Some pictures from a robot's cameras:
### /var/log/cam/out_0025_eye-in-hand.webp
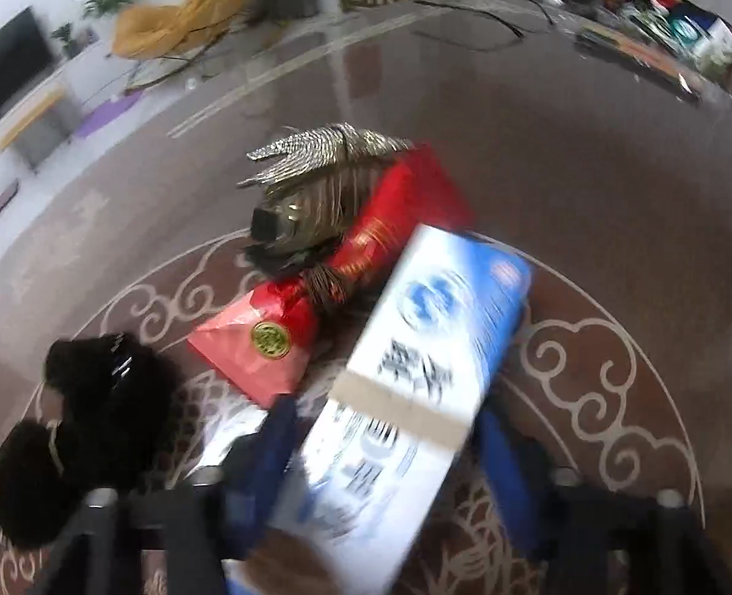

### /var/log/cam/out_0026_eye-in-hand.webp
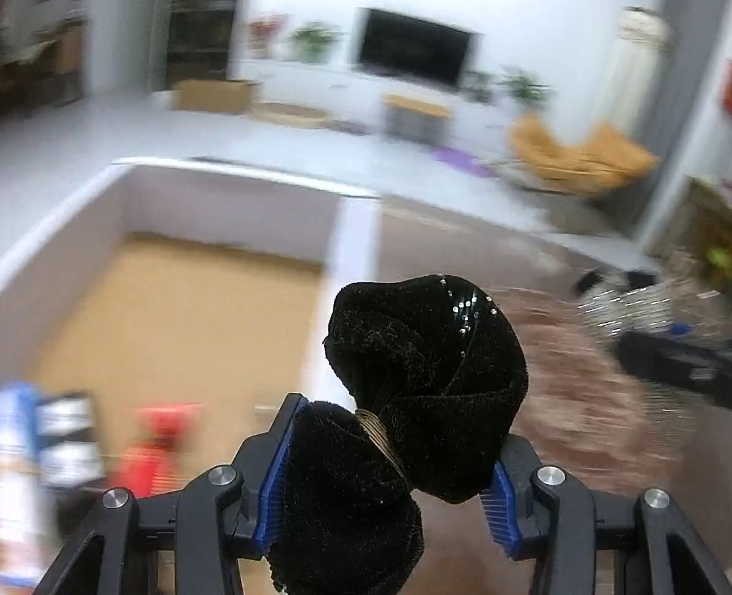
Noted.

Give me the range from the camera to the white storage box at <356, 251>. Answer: roughly 31.8 cm
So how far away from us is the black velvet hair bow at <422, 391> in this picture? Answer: roughly 9.8 cm
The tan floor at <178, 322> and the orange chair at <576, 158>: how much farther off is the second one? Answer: roughly 150.1 cm
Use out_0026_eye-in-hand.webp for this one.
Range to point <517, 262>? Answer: roughly 57.2 cm
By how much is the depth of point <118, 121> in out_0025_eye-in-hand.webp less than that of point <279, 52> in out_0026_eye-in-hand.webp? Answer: 104.3 cm
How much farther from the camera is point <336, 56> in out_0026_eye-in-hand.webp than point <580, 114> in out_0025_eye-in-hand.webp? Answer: 241.2 cm
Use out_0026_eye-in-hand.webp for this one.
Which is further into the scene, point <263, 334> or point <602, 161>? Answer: point <602, 161>
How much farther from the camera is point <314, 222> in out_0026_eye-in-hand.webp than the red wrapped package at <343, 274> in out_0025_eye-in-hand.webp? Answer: 28.0 cm
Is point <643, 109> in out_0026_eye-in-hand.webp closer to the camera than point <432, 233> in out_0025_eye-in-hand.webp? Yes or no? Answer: no
